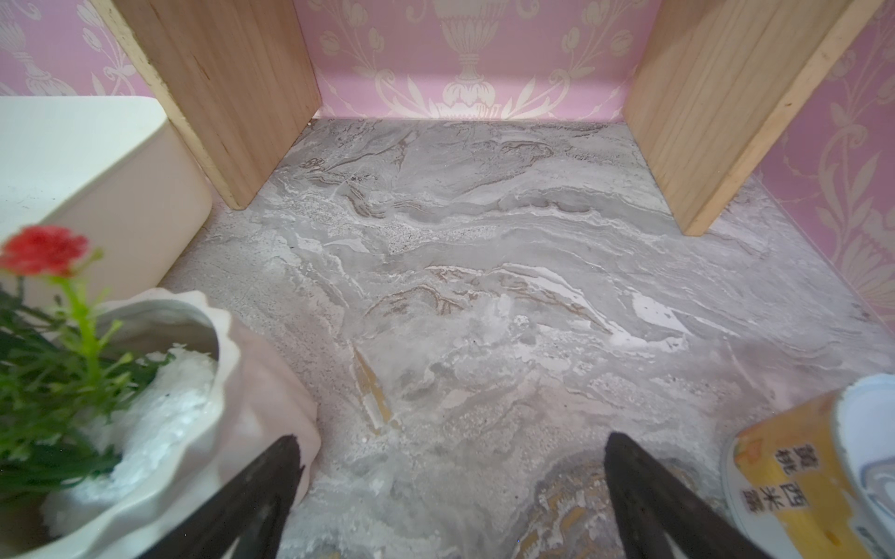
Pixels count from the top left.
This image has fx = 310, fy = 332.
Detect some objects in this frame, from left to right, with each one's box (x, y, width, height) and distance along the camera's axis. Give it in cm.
white flower pot: [14, 288, 307, 271], 11.5 cm
wooden shelf: [92, 0, 229, 209], 26.0 cm
wooden shelf: [624, 0, 258, 235], 22.5 cm

